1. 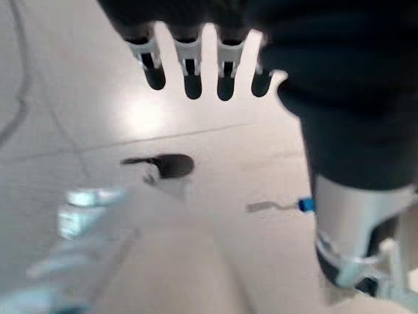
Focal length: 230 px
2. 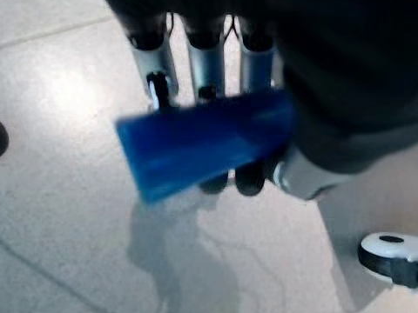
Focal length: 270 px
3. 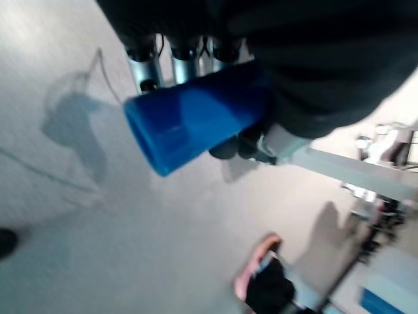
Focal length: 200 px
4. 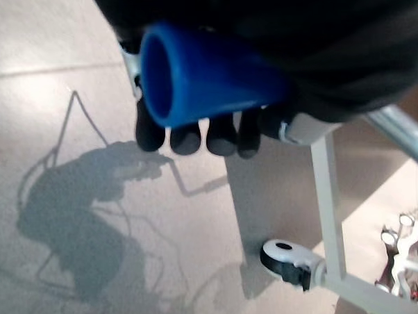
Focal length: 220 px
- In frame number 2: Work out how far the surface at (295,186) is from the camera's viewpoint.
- Around 13.1 cm.
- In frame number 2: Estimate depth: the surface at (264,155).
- Roughly 14.1 cm from the viewpoint.
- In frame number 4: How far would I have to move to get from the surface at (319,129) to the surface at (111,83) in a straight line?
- I get 41.0 cm.
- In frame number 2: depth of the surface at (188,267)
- Approximately 42.1 cm.
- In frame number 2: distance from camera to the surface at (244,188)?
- I'd say 17.2 cm.
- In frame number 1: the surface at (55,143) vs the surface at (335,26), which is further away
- The surface at (55,143) is deeper.
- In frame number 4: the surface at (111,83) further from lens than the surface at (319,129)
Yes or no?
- Yes.
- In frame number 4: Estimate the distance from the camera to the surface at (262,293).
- I'd say 56.9 cm.
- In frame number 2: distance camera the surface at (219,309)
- Estimated at 42.3 cm.
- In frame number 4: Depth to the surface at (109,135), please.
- Approximately 40.9 cm.
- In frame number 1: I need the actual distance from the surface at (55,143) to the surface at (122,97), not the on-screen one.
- Roughly 19.7 cm in a straight line.
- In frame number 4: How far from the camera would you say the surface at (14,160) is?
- 34.3 cm.
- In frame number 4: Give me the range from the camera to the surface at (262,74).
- About 7.8 cm from the camera.
